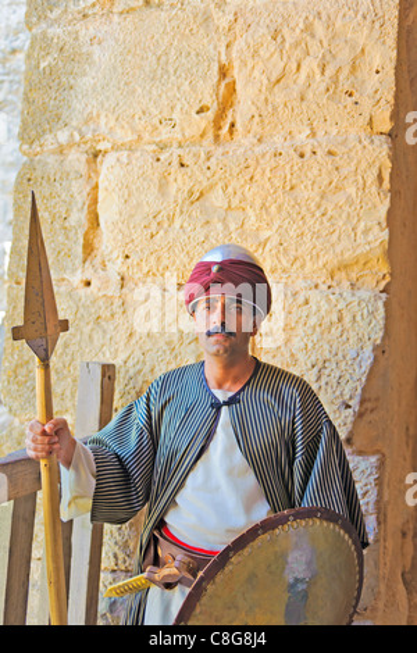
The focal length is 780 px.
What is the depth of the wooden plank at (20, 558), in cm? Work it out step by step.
Edges: (25, 496), (13, 625)
Physical size ≈ 37.4 cm
Size in the image = sqrt((25 - 13)^2 + (625 - 496)^2) = 130 px
Distance from the camera = focal length * physical size / size in the image = 780 * 37.4 / 130 = 224.4 cm
